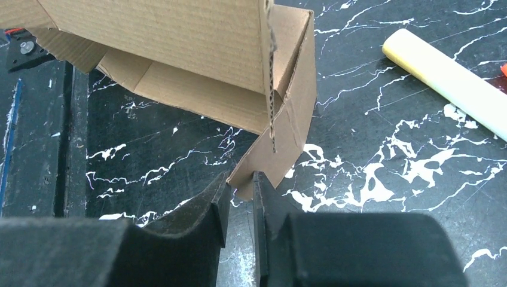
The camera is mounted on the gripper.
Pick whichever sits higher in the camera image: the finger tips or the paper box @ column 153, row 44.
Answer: the paper box @ column 153, row 44
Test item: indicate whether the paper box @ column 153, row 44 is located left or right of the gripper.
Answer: left
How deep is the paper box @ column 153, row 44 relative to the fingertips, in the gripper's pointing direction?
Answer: 0.054 meters
